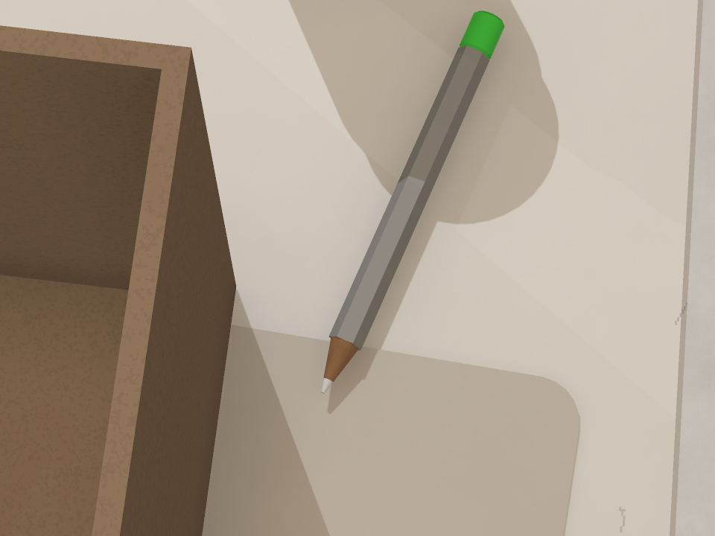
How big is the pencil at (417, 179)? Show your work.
Physical size ≈ 13.5 cm
Opposite edges: (322, 392), (492, 13)
Apparent size = √((492 − 322)² + (392 − 13)²) = 415 px
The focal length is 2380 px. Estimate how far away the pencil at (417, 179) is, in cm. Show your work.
Distance = focal length × physical size ÷ apparent size = 2380 × 13.5 ÷ 415 = 77.4 cm
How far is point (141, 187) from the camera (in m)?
0.64
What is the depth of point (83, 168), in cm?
62.5
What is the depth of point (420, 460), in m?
0.74
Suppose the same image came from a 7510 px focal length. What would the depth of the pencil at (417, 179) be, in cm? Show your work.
Distance = focal length × physical size ÷ apparent size = 7510 × 13.5 ÷ 415 = 244.3 cm
